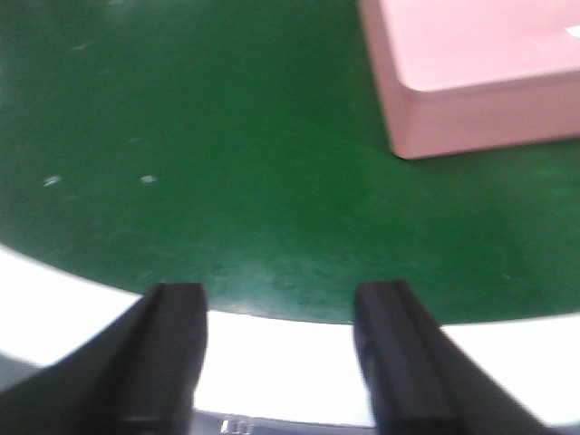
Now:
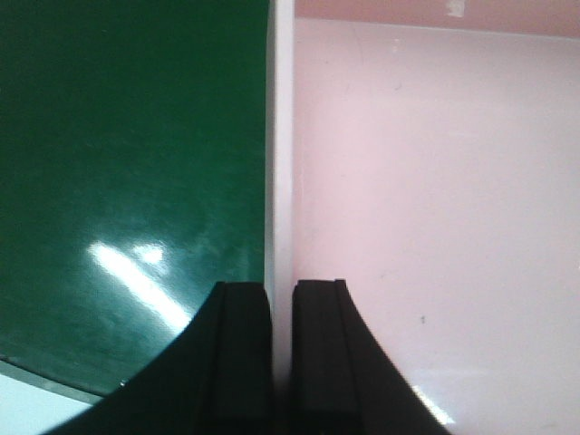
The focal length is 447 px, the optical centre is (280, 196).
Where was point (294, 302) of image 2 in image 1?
on the gripper
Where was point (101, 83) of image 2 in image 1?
[244, 98]
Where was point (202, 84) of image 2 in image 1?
[323, 76]
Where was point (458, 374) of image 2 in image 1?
out of view
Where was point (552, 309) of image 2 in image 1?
out of view
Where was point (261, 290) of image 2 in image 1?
on the gripper
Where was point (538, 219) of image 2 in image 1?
out of view
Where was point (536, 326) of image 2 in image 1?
out of view
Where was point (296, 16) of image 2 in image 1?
out of view
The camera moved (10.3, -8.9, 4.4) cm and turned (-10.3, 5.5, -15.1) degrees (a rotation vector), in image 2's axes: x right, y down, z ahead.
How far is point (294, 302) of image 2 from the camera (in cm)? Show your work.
Match in image 1: it moves with the camera, so can't triangulate
Depth: about 9.7 cm
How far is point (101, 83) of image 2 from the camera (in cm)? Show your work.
Match in image 1: (244, 98)
Lens distortion: small
Corrected for the turn = (244, 98) rotated by (10.3, -5.5, 15.1) degrees = (237, -4)
Shift in x = 237 - 101 = 136 px
Pixels from centre = 237 - 280 = -43 px
Depth = (focal length * move right - pixels from centre * move ahead) / shift = (447 * 10.3 - (-43) * 4.4) / 136 = (4604.1 - (-189.2)) / 136 = 4793.3 / 136 = 35.2 cm
